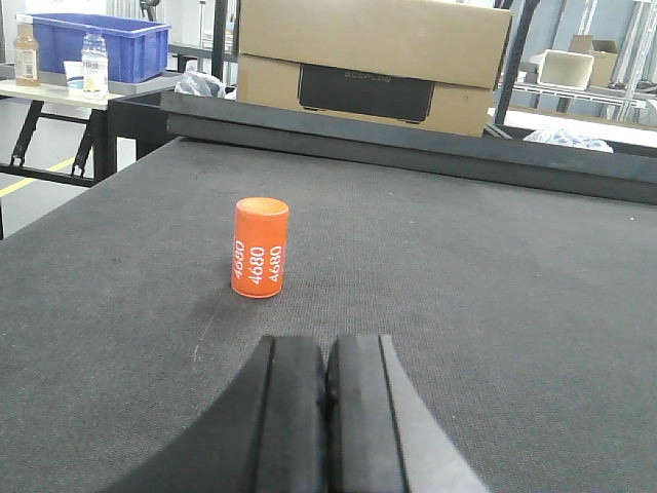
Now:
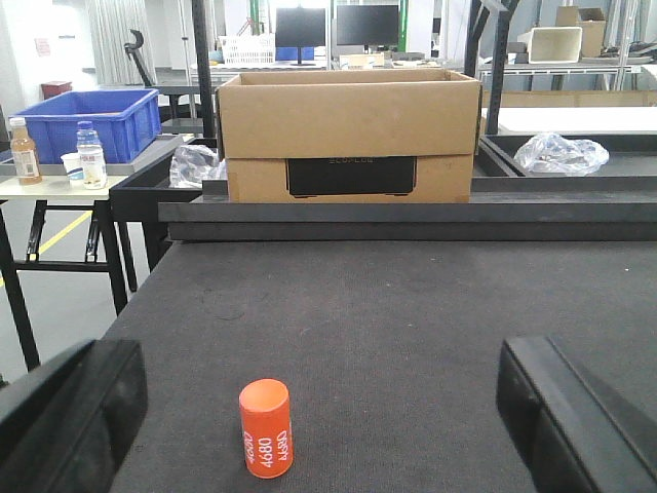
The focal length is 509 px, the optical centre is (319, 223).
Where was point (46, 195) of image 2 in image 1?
[42, 96]
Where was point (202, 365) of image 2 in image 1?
[191, 217]
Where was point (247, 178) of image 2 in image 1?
[258, 79]
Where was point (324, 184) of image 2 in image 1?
[337, 98]
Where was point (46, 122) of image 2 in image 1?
[53, 27]
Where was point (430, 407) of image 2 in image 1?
[428, 276]
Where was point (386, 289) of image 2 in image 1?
[388, 196]
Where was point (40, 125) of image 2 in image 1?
[47, 30]
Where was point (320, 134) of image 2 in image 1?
[341, 41]
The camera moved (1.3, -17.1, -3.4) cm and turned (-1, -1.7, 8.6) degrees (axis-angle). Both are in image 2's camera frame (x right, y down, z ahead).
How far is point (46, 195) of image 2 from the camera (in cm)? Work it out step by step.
Match in image 1: (42, 96)
Lens distortion: small
With the camera's turn undone = (42, 96) rotated by (1, 1.7, -8.6) degrees = (44, 130)
Shift in y = 130 - 195 = -65 px
Pixels from centre = 130 - 223 = -93 px
Depth = (focal length · move down - pixels from centre · move ahead) / shift = (509 · (-17.1) - (-93) · (-3.4)) / (-65) = (-8703.9 - 316.2) / (-65) = -9020.1 / (-65) = 138.8 cm
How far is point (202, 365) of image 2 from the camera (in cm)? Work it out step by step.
Match in image 1: (191, 217)
Lens distortion: small
With the camera's turn undone = (191, 217) rotated by (1, 1.7, -8.6) degrees = (207, 226)
Shift in y = 226 - 365 = -139 px
Pixels from centre = 226 - 223 = 3 px
Depth = (focal length · move down - pixels from centre · move ahead) / shift = (509 · (-17.1) - 3 · (-3.4)) / (-139) = (-8703.9 - (-10.2)) / (-139) = -8693.7 / (-139) = 62.5 cm
